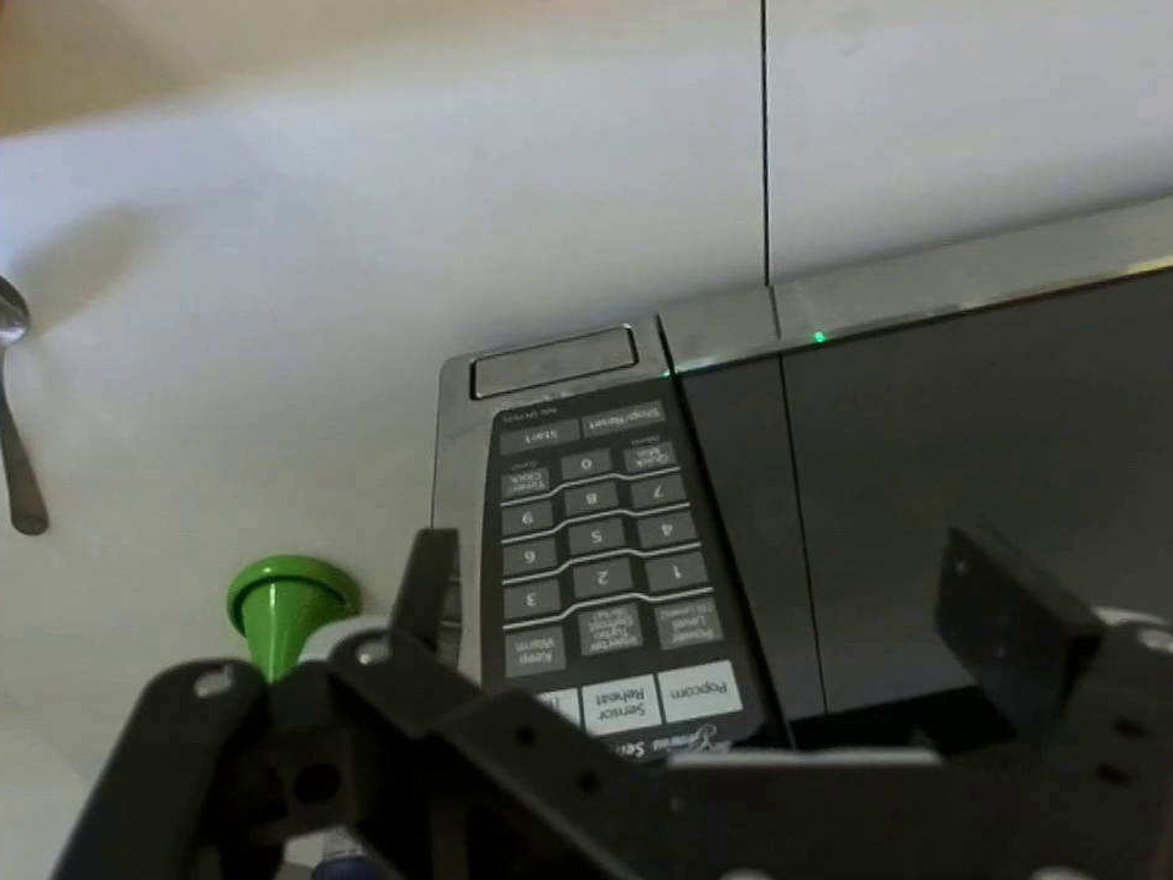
Input: Tell me the width of the green funnel in the real world. I need it in inches. Return JSON.
Output: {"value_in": 2.3}
